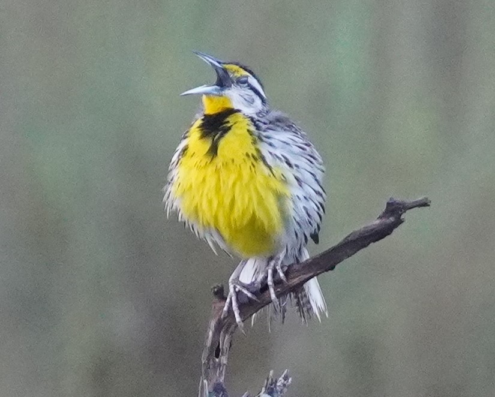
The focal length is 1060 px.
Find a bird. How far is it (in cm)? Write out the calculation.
Location: (249, 186)
Opposite edges: (206, 54), (302, 320)
Apparent size = sqrt((302 - 206)^2 + (320 - 54)^2) = 283 px
True size: about 19.5 cm
Depth = focal length * true size / apparent size = 1060 * 19.5 / 283 = 73.0 cm
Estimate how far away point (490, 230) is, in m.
0.865
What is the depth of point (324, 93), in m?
0.867
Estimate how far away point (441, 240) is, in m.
0.864
